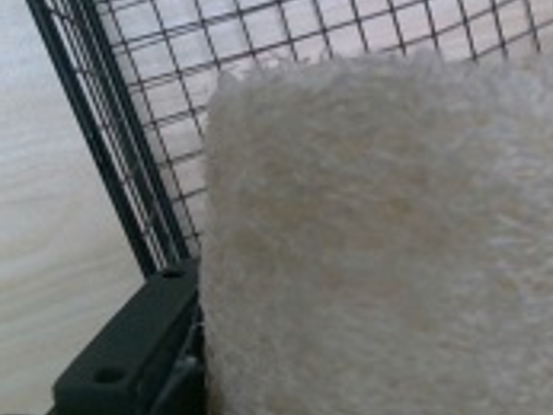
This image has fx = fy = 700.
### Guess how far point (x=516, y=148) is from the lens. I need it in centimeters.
around 5.8 cm

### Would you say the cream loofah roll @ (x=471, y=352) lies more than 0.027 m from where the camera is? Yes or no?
yes

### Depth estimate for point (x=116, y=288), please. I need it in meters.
around 0.245 m

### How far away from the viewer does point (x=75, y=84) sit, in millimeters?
around 154 mm

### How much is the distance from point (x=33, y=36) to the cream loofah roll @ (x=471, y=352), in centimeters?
around 20.2 cm

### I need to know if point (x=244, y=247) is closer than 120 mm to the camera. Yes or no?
yes

